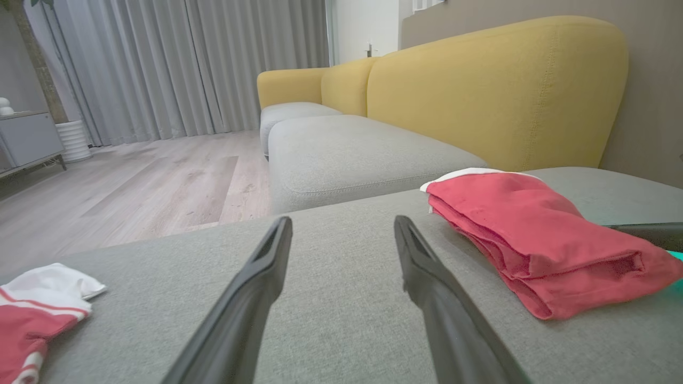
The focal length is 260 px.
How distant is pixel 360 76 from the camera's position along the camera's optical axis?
1.586 m

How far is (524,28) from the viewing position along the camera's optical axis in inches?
24.66

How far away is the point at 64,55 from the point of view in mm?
2532

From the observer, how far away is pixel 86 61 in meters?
2.612

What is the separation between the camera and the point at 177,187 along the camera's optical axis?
156.0cm

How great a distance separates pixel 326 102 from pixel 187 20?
189.9cm

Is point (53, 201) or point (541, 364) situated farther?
point (53, 201)

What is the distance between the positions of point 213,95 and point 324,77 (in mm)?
1547

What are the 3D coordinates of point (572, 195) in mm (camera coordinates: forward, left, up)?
(369, -336, 12)

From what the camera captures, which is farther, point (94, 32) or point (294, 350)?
point (94, 32)

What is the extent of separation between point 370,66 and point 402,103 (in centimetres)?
51.9

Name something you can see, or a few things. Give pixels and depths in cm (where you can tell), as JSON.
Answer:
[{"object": "folded garment", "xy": [539, 240], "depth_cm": 19.9}, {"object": "grey cabinet", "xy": [26, 138]}]

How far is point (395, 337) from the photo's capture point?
17.7cm

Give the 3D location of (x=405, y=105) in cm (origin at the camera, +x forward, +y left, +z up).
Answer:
(114.4, -28.0, 43.4)

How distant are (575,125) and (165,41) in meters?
3.661

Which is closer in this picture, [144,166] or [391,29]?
[391,29]

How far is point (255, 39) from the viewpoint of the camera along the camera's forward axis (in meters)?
3.011

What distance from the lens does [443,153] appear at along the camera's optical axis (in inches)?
27.67
